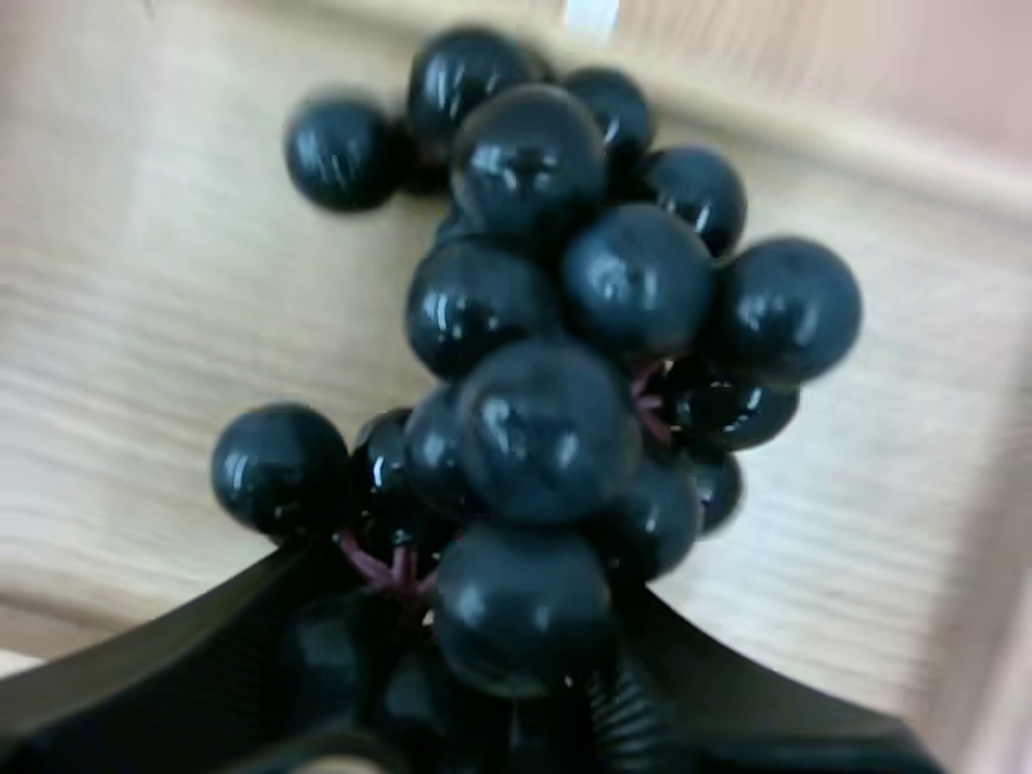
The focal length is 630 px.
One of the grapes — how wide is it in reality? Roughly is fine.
Maybe 25 millimetres.
